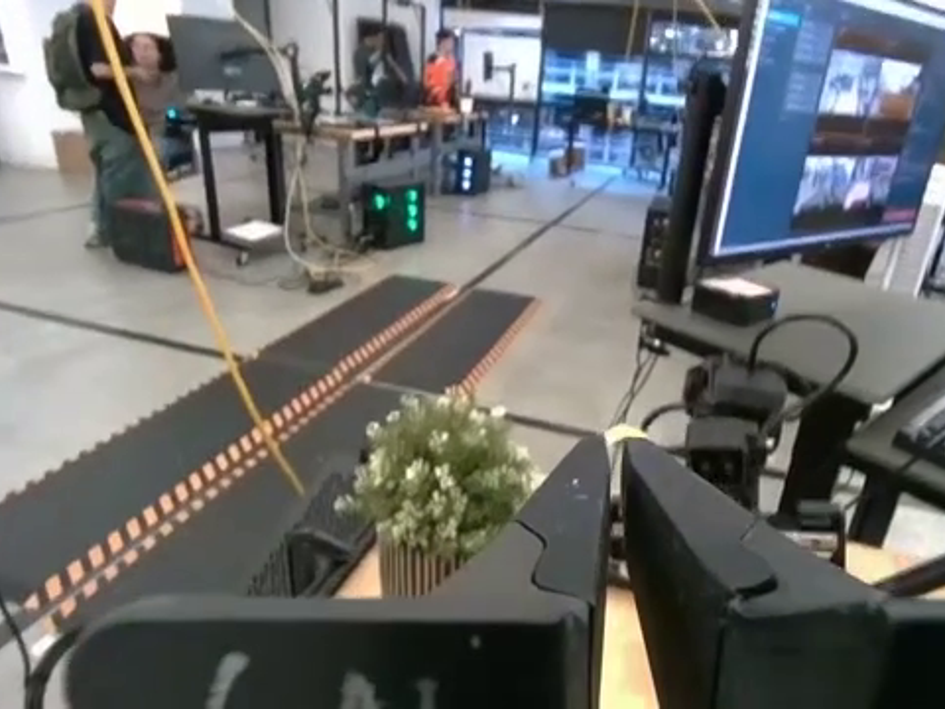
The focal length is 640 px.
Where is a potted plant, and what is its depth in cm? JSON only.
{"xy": [441, 489], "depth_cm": 52.9}
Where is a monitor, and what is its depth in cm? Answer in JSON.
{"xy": [849, 65], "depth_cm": 98.8}
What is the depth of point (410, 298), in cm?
365.1
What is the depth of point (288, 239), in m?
4.116
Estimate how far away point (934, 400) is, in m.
0.991
